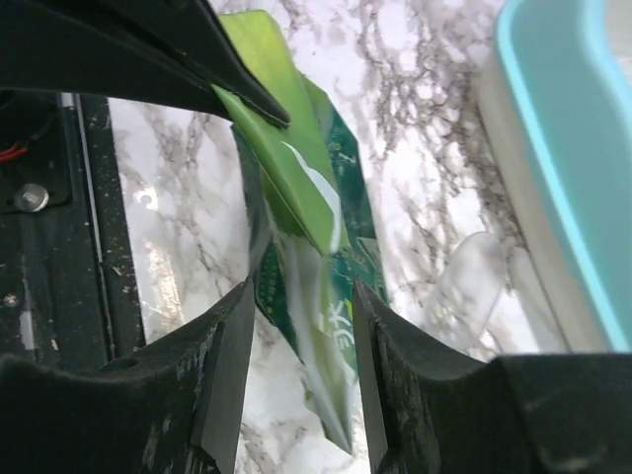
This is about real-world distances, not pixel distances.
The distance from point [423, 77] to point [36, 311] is 0.489m.
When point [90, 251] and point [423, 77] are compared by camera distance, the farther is point [423, 77].
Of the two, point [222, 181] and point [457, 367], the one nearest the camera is point [457, 367].
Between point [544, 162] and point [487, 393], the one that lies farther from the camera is point [544, 162].
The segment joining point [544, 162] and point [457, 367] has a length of 0.347m.
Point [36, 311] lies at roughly 0.363m from the camera.
